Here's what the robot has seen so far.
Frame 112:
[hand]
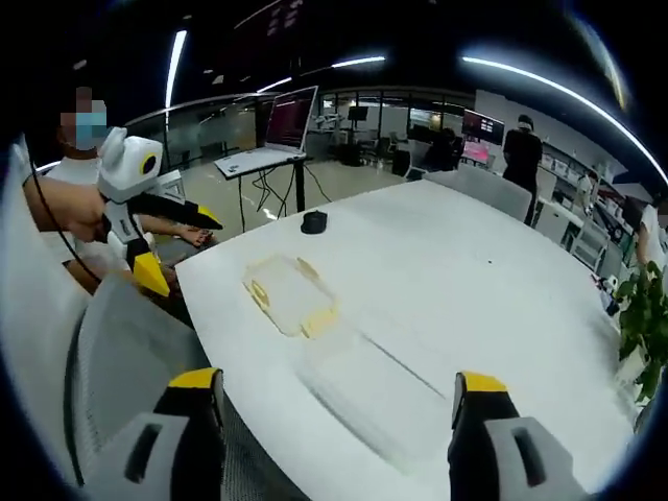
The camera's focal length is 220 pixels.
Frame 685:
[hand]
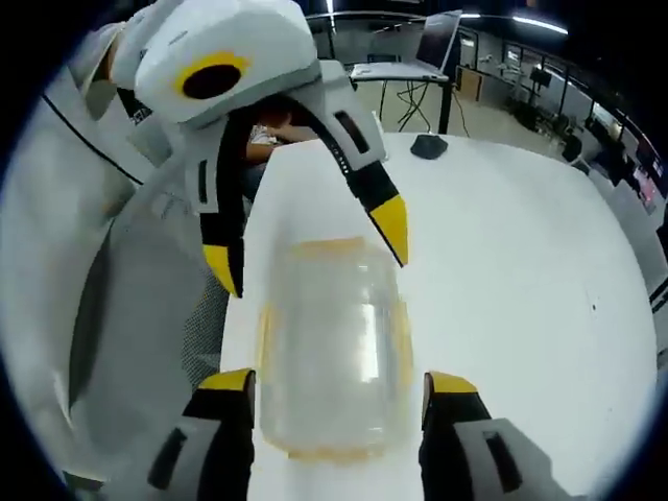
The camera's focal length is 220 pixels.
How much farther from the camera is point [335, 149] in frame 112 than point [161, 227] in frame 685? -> 425.6 cm
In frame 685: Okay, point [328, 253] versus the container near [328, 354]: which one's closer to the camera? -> The container near [328, 354]
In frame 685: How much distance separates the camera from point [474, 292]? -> 22.9 cm
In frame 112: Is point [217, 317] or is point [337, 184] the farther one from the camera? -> Point [337, 184]
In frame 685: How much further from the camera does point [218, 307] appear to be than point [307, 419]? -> 10.8 cm
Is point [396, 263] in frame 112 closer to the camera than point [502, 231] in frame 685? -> No
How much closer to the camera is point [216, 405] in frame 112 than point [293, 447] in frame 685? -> 9.2 cm
